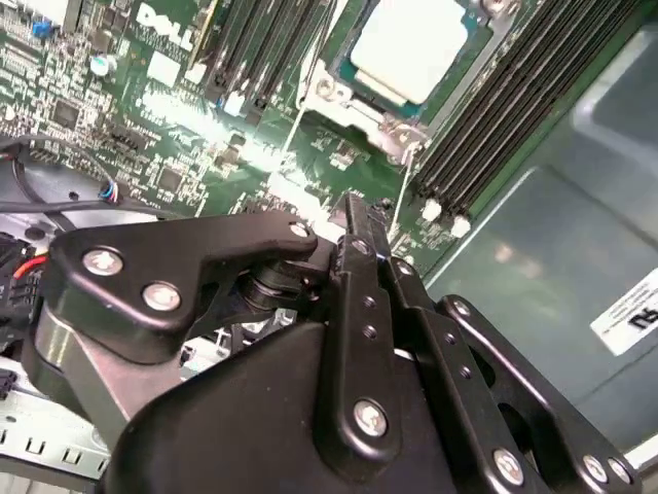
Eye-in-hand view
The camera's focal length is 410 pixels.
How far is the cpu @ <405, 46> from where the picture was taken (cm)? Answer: The cpu @ <405, 46> sits about 18.4 cm away.
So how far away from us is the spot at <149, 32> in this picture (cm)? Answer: Its depth is about 18.7 cm.
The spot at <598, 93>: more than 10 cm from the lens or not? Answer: yes
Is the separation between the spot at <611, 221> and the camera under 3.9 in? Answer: no
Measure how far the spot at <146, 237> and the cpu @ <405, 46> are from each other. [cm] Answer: Best guess: 15.5 cm.
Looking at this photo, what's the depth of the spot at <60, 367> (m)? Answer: Estimated at 0.070 m.
